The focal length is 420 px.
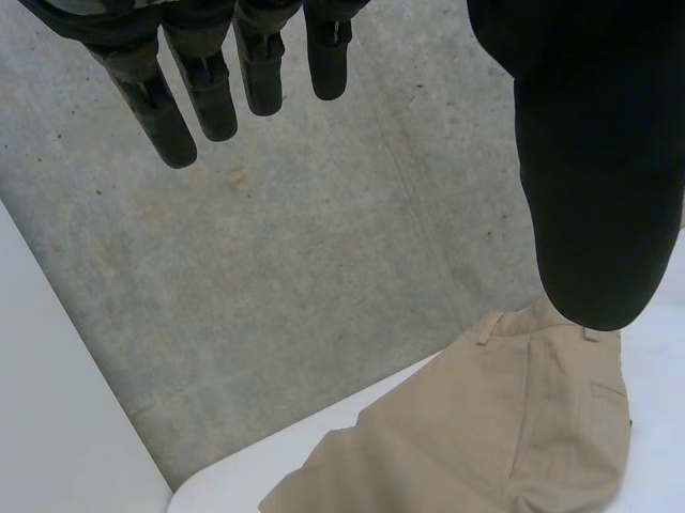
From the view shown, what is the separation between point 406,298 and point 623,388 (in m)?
0.360

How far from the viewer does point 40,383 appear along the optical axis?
516mm

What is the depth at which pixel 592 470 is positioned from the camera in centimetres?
35.7

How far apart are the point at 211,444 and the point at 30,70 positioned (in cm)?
62.6

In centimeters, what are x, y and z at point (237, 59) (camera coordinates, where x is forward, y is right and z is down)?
(62.1, -15.8, -29.9)

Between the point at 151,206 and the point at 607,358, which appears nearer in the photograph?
the point at 607,358

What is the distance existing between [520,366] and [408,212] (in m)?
0.325

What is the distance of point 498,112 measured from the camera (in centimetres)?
69.8

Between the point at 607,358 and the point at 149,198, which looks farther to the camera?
the point at 149,198

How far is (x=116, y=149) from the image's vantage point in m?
0.616

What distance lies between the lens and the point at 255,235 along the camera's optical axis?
26.07 inches

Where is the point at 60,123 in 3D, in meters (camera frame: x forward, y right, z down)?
(0.602, -0.409, -0.198)

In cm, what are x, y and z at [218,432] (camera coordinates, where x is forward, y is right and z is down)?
(69.4, -20.7, 28.7)

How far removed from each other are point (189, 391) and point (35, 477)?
24.5 cm

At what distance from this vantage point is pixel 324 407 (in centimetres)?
71.6

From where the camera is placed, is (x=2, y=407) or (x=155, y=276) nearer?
(x=2, y=407)

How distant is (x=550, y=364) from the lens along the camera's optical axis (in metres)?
0.420

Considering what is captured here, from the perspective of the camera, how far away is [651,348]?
0.504m

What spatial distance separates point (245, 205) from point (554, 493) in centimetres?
53.0

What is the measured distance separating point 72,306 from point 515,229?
0.728 metres

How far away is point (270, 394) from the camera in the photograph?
69.9cm
